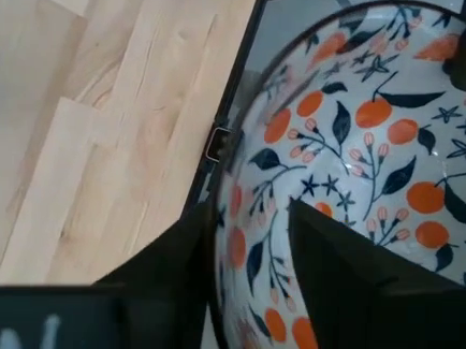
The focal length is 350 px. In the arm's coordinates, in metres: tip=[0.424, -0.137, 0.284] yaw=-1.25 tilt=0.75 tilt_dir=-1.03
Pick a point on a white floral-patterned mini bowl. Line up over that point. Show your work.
White floral-patterned mini bowl: at (423, 160)
Spot straight below the gripper: (21, 134)
Offset right in the picture ~ 0.067 m
Offset up in the picture ~ 0.014 m (measured in the arm's xy plane; from this camera angle, the point appears below the landing spot)
Picture right, in the arm's axes = (cos(yaw), sin(yaw)) = (cos(-1.25), sin(-1.25)) = (0.315, -0.949)
Picture up, in the arm's axes = (-sin(yaw), cos(yaw)) = (0.949, 0.315)
Move = offset right * picture right + offset up * picture up = 0.067 * (0.315, -0.949) + 0.014 * (0.949, 0.315) = (0.034, -0.059) m
Target = tip + move = (0.424, -0.137) + (0.034, -0.059) = (0.458, -0.196) m
Length of the move = sqrt(0.034**2 + (-0.059)**2) = 0.068 m
Lined up to begin with (within 0.02 m)? 0.068 >= 0.02, so no
